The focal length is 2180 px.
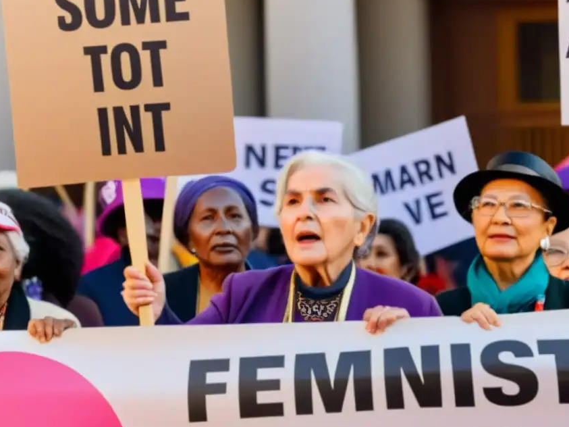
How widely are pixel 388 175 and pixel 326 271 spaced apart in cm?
410

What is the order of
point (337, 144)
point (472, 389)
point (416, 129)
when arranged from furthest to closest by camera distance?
1. point (416, 129)
2. point (337, 144)
3. point (472, 389)

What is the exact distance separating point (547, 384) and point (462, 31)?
1202 cm

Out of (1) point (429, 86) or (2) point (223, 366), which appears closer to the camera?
(2) point (223, 366)

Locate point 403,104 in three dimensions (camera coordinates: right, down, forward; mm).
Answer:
(856, -781, 15585)

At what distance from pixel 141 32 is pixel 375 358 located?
1.23 m

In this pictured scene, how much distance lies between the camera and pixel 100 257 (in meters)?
11.3

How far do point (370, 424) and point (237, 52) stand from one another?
9.03 meters

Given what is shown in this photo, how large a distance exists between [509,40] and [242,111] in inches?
142

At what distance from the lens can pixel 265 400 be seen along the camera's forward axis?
6.46 meters

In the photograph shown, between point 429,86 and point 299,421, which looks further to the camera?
point 429,86

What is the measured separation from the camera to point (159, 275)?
6762mm

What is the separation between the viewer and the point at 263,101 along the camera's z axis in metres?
15.2

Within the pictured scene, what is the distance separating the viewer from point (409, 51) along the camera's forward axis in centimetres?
1580

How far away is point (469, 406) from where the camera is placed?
6376 millimetres

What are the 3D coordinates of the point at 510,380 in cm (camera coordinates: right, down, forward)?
(66, 49, 637)

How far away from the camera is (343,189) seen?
264 inches

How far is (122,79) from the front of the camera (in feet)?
21.7

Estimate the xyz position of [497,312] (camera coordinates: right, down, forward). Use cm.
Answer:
(68, 32, 696)

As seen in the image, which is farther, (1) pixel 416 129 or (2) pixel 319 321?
(1) pixel 416 129

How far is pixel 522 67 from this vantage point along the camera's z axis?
17811mm

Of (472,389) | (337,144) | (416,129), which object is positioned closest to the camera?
(472,389)

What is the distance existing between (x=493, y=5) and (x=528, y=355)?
39.2ft
